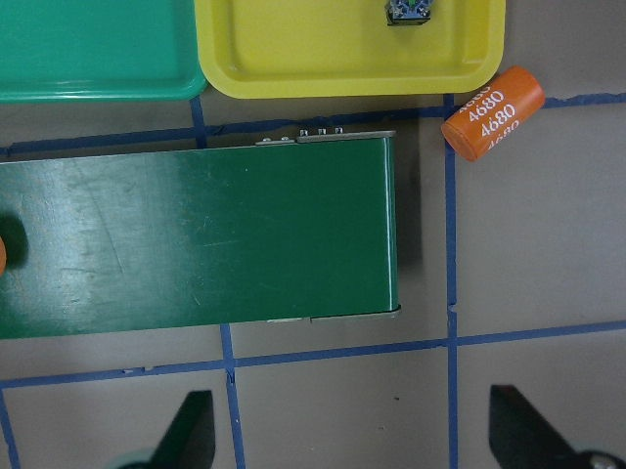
distance from camera to the surface at column 212, row 136?
1. 430 mm
2. 190 mm
3. 286 mm
1. 430 mm
Find the distance between the surface at column 111, row 145 and the camera.
1. 428 mm
2. 251 mm
1. 428 mm
Estimate the distance from the camera to the surface at column 528, row 414.
1. 123 mm
2. 70 mm
1. 123 mm
So how far away from us is the surface at column 508, row 29 in this picture?
1. 424 mm
2. 828 mm
3. 1619 mm
4. 217 mm
1. 424 mm
Let me know the depth of the surface at column 14, row 371.
1. 473 mm
2. 122 mm
3. 240 mm
4. 933 mm
1. 473 mm
How far from the camera would you say the surface at column 464, row 103 is?
1. 436 mm
2. 746 mm
1. 436 mm
